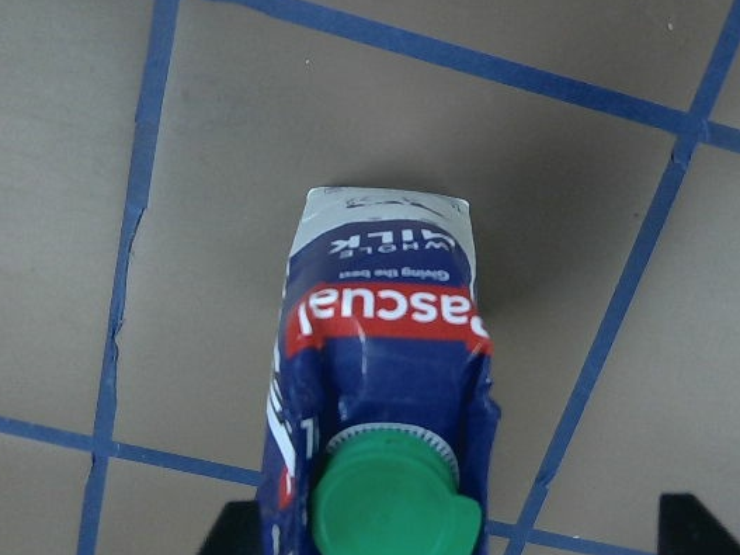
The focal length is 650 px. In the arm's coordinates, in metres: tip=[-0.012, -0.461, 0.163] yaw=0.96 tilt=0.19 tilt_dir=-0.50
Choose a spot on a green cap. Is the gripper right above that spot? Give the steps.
Green cap: at (385, 517)
Spot straight below the gripper: (455, 510)
Offset right in the image ≈ -0.016 m
Offset up in the image ≈ 0.016 m
Image right, in the arm's axes = (cos(yaw), sin(yaw)) = (cos(0.96), sin(0.96)) = (0.574, 0.819)
Image up, in the arm's axes = (-sin(yaw), cos(yaw)) = (-0.819, 0.574)
Move = offset right * image right + offset up * image up = -0.016 * (0.574, 0.819) + 0.016 * (-0.819, 0.574) = (-0.022, -0.004) m
New position = tip + move = (-0.012, -0.461) + (-0.022, -0.004) = (-0.034, -0.465) m
Length of the move = sqrt((-0.022)^2 + (-0.004)^2) = 0.022 m
Lined up (within 0.02 m)? 0.022 >= 0.02, so no
